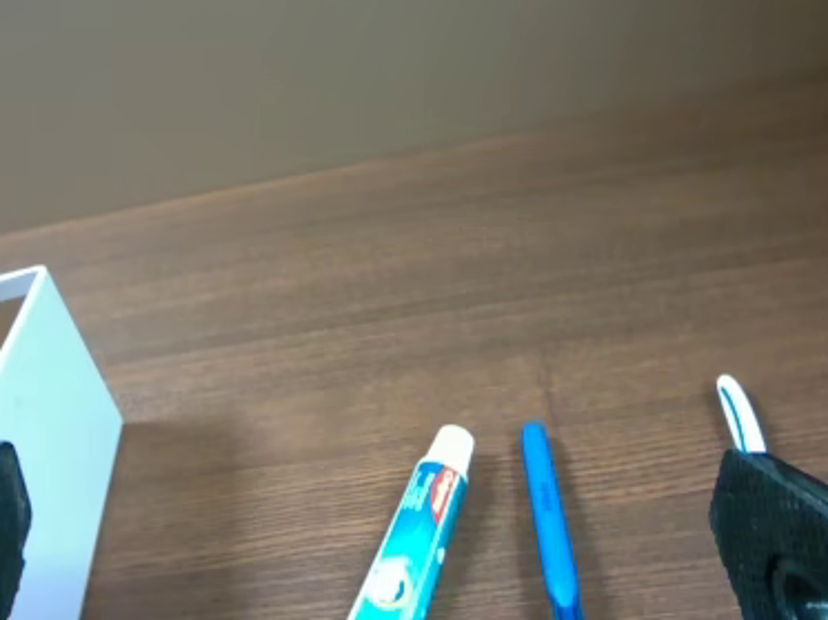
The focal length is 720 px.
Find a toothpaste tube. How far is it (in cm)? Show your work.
Location: (422, 530)
Endpoints: (396, 519), (446, 542)
Span in the image = sqrt((446 - 396)^2 + (542 - 519)^2) = 55 px
Actual span ≈ 2.1 cm
Distance = focal length * actual span / span in the image = 720 * 2.1 / 55 = 27.5 cm
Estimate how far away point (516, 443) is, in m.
0.323
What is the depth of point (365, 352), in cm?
40.0
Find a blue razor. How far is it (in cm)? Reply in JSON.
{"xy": [542, 514], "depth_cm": 27.0}
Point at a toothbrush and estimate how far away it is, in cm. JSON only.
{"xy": [733, 410], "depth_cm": 30.4}
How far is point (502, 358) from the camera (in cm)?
37.4
